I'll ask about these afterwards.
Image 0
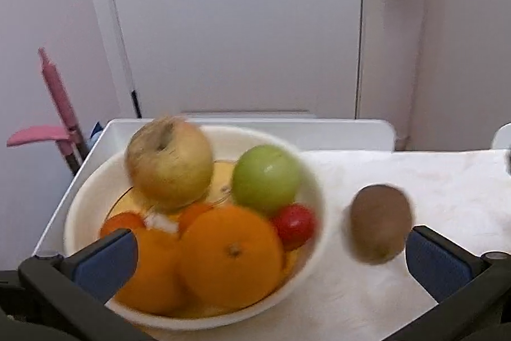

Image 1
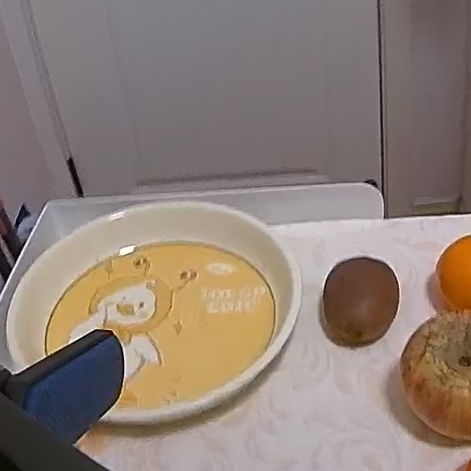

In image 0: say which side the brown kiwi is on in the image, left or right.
Right.
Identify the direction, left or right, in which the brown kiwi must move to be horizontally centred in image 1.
Left.
